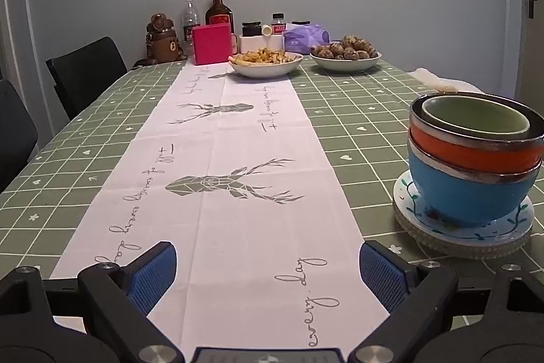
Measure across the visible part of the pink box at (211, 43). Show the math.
Physical size ≈ 11.8 cm
Edges: (193, 45), (231, 41)
Size in the image = √((231 − 193)² + (45 − 41)²) = 38 px
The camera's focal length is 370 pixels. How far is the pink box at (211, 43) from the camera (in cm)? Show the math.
Depth = focal length × physical size ÷ size in the image = 370 × 11.8 ÷ 38 = 114.9 cm
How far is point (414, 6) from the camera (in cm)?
131.9
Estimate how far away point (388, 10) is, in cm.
132.1
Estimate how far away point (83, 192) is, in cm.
43.6
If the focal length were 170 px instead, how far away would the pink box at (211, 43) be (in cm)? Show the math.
Depth = focal length × physical size ÷ size in the image = 170 × 11.8 ÷ 38 = 52.8 cm
